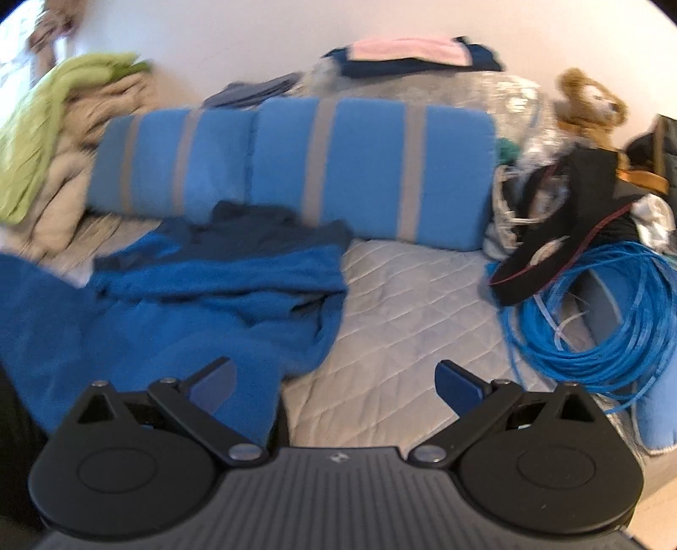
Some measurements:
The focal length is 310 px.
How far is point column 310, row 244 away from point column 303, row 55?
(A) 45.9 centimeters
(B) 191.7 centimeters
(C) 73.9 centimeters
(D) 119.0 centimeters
C
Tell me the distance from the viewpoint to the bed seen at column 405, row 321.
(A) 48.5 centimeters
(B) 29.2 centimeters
A
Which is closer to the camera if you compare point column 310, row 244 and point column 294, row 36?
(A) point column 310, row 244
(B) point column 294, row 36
A
